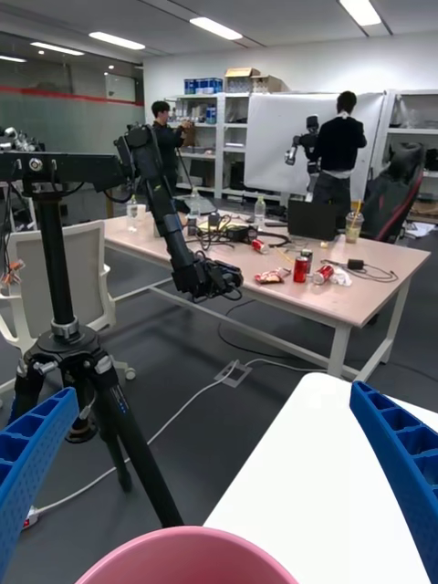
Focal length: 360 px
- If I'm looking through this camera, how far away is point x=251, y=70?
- 630.8 centimetres
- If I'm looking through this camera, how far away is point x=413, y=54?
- 528.0 centimetres
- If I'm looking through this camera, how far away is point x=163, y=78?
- 760.5 centimetres
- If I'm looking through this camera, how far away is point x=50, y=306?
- 161.8 centimetres
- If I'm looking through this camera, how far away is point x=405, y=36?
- 527.9 centimetres
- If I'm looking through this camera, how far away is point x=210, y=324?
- 264.9 centimetres
